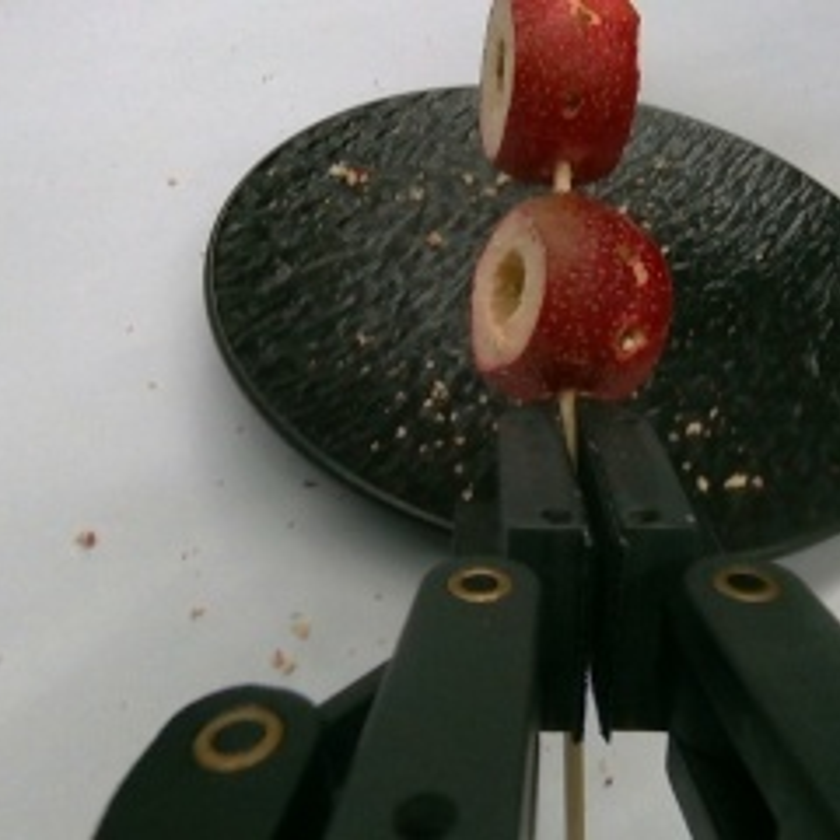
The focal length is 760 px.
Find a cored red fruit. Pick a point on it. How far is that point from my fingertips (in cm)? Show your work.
Where the fingertips would meet: pixel (555, 470), depth: about 11.4 cm
Cored red fruit: pixel (568, 299), depth: about 9.6 cm
Ahead = object depth - fingertip depth = 9.6 - 11.4 = -1.8 cm
Right of the fingertips: about 0.0 cm
Down from the fingertips: about -2.3 cm
Straight-line distance = sqrt(ahead^2 + right^2 + down^2) = sqrt((-1.8)^2 + 0.0^2 + (-2.3)^2) = 2.9 cm
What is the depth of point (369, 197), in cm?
24.5
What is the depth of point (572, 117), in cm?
10.5
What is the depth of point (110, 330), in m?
0.212
